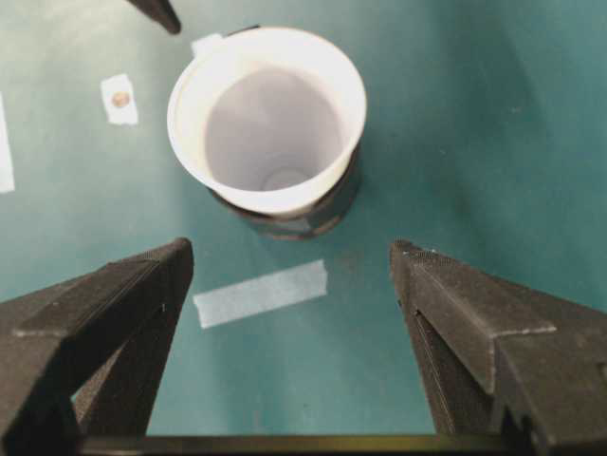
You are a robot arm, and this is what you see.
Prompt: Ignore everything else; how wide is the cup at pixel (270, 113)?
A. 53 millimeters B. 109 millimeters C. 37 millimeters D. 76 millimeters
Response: D

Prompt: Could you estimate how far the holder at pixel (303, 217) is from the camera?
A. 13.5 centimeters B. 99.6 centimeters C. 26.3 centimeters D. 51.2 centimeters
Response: C

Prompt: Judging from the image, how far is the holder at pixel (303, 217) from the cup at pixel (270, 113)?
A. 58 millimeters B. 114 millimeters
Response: A

